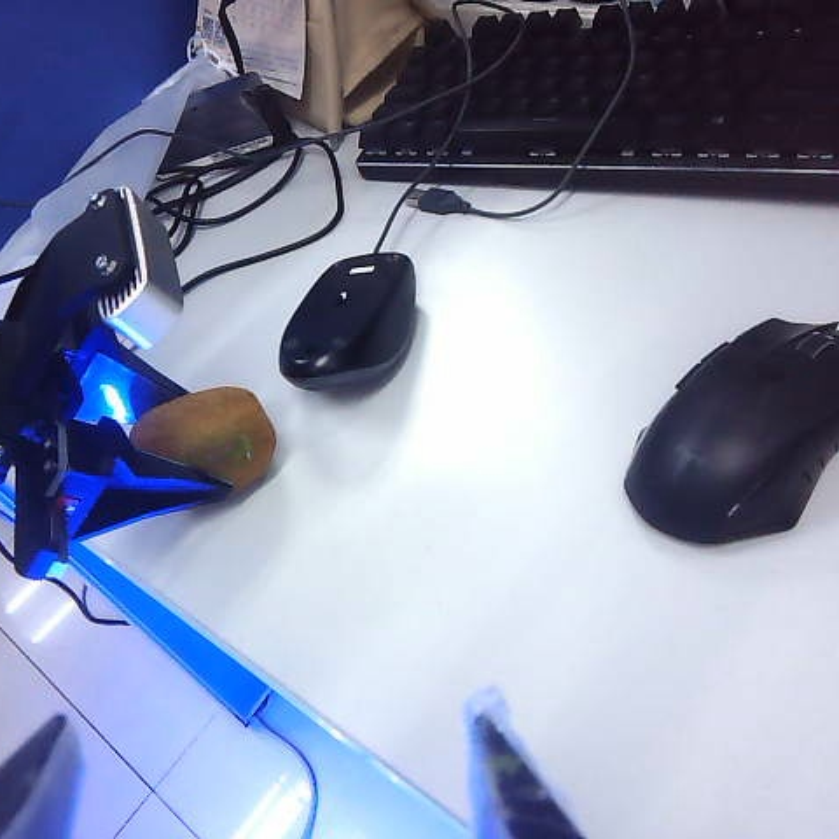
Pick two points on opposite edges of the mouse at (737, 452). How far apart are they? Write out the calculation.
True size ≈ 11.2 cm
Edge pixels: (671, 534), (837, 329)
Size in pixels = √((837 - 671)² + (534 - 329)²) = 264 px
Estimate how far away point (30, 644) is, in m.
1.441
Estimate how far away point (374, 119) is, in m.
0.536
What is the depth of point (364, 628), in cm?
33.7
